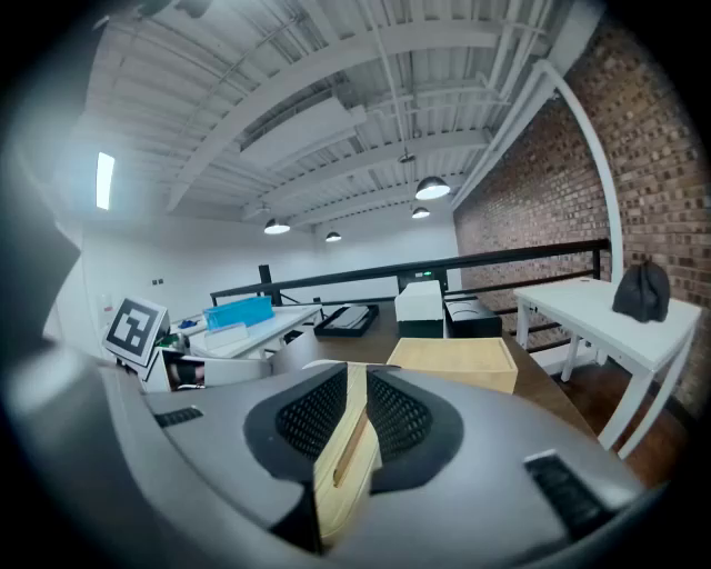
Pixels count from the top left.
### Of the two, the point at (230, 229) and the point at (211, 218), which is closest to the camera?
The point at (211, 218) is in front.

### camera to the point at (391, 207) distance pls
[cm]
Depth: 543cm.

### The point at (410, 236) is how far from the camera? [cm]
Its depth is about 542cm.

